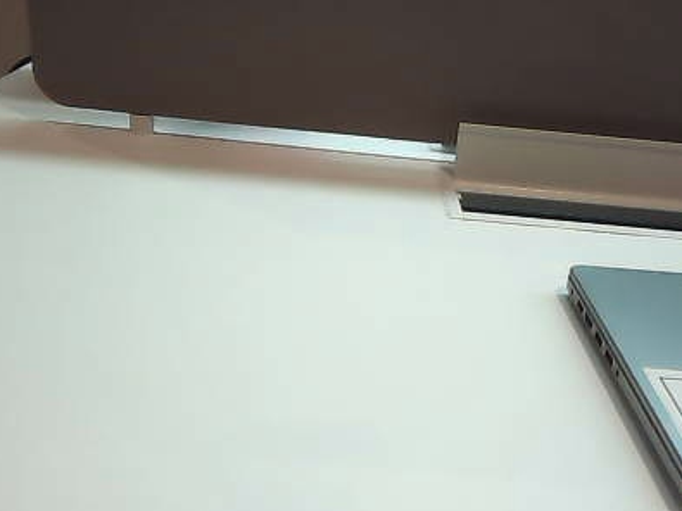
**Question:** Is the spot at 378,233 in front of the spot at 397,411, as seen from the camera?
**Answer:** No

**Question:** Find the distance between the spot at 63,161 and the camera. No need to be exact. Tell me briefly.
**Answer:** About 70 cm.

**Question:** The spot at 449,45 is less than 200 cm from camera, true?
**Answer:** Yes

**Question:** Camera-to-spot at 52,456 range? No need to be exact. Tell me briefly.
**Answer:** Approximately 36 cm.

